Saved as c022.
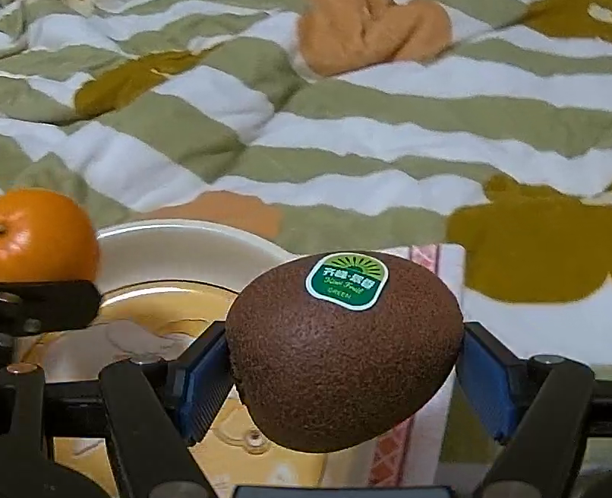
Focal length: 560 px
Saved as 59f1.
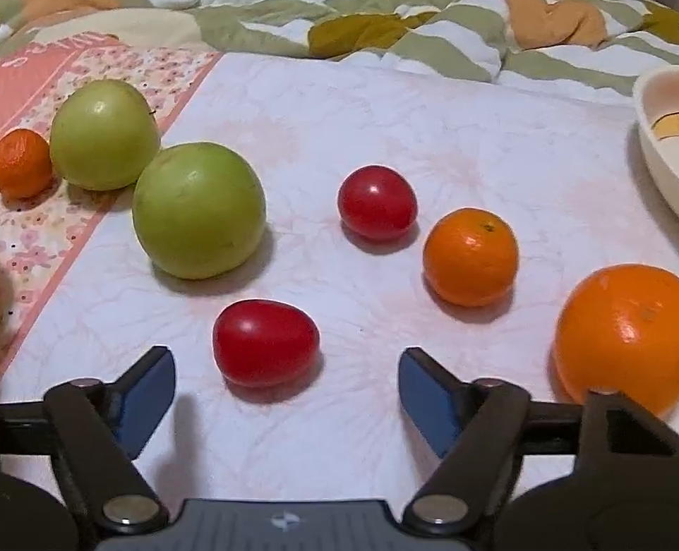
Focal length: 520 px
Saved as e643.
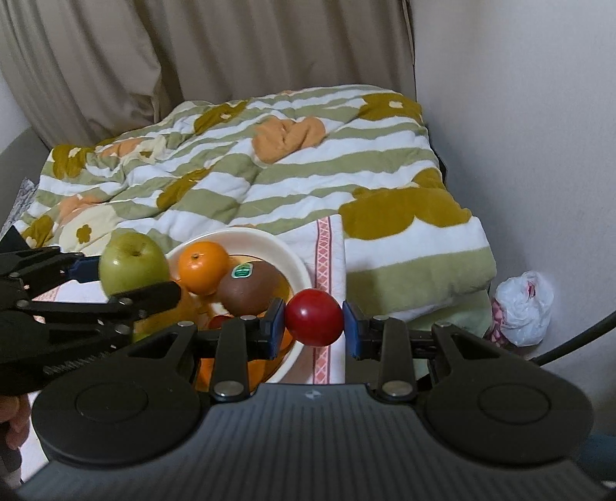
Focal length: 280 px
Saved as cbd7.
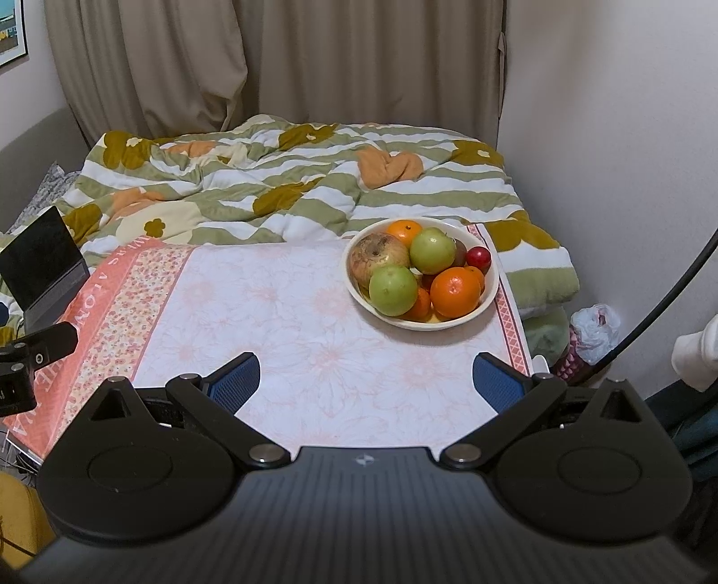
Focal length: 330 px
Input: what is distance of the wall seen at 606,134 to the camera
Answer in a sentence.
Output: The wall seen at 606,134 sits 24.8 inches from the camera.
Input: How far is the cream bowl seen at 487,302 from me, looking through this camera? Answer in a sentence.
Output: The camera is separated from the cream bowl seen at 487,302 by 14.5 inches.
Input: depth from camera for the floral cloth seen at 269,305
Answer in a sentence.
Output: The estimated depth of the floral cloth seen at 269,305 from the camera is 16.3 inches.
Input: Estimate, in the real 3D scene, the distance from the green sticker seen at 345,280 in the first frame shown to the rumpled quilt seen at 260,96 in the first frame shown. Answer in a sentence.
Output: distance from the green sticker seen at 345,280 in the first frame shown to the rumpled quilt seen at 260,96 in the first frame shown is roughly 23.2 inches
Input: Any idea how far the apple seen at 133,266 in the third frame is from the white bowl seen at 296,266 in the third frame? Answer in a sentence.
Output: The white bowl seen at 296,266 in the third frame lies at a distance from the apple seen at 133,266 in the third frame of about 5.9 inches.
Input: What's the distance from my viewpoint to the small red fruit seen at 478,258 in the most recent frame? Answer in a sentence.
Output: The distance from the camera to the small red fruit seen at 478,258 in the most recent frame is 16.1 inches.
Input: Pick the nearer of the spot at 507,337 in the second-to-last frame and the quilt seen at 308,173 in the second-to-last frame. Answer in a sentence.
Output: Comparing the spot at 507,337 in the second-to-last frame with the quilt seen at 308,173 in the second-to-last frame, the nearer to the camera is the spot at 507,337 in the second-to-last frame.
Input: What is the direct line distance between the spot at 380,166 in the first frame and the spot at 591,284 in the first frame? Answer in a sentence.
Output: The distance from the spot at 380,166 in the first frame to the spot at 591,284 in the first frame is 10.8 inches.
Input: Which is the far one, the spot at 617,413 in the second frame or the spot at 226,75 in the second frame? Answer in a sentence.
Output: Of the spot at 617,413 in the second frame and the spot at 226,75 in the second frame, the one farther from the camera is the spot at 226,75 in the second frame.
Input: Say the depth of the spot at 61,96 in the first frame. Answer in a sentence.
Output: From where the picture was taken, the spot at 61,96 in the first frame is about 28.6 inches away.
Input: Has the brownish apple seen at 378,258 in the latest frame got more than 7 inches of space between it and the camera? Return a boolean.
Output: true
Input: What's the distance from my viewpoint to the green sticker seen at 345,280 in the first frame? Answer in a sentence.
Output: The green sticker seen at 345,280 in the first frame sits 4.9 inches from the camera.
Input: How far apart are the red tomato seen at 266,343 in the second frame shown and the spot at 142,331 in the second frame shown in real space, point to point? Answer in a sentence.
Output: The distance of the red tomato seen at 266,343 in the second frame shown from the spot at 142,331 in the second frame shown is about 2.3 inches.
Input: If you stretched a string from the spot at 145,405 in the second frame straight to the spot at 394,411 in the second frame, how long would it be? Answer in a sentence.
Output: The spot at 145,405 in the second frame and the spot at 394,411 in the second frame sit about 3.6 inches from each other.
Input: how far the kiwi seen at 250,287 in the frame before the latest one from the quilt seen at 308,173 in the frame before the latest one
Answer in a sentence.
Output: As the crow flies, the kiwi seen at 250,287 in the frame before the latest one to the quilt seen at 308,173 in the frame before the latest one is 20.3 inches.
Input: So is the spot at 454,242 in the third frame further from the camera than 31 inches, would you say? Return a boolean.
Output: false
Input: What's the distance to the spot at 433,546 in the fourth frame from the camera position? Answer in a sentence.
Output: The spot at 433,546 in the fourth frame lies at roughly 1.4 inches from the camera.
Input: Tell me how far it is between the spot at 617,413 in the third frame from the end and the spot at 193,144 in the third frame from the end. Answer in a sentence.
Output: A string stretched from the spot at 617,413 in the third frame from the end to the spot at 193,144 in the third frame from the end would measure 6.6 inches.
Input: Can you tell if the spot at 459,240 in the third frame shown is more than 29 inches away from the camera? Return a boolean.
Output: false
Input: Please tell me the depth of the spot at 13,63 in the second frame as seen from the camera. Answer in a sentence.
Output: The depth of the spot at 13,63 in the second frame is 12.3 inches.
